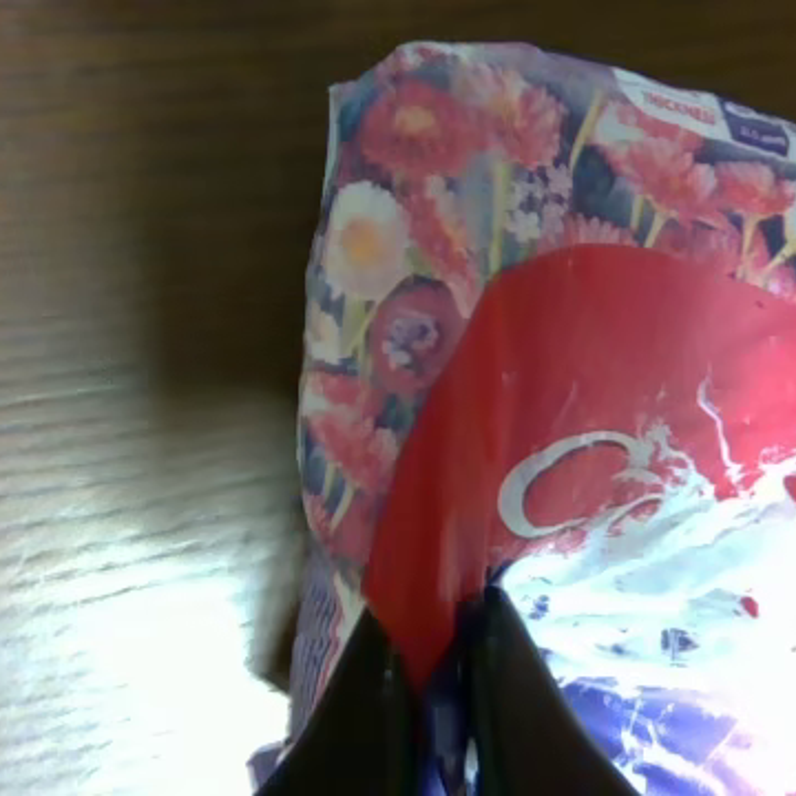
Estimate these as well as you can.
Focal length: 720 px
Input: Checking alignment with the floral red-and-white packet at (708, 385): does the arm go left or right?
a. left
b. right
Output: b.
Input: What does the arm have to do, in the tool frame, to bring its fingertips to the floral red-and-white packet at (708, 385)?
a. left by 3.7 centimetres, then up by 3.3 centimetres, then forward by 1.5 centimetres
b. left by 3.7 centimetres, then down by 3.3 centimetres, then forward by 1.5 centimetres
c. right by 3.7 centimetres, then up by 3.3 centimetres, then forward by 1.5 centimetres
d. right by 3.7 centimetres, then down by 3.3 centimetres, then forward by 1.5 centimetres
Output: c.
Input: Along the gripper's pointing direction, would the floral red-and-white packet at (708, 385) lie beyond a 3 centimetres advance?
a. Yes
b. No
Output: b.
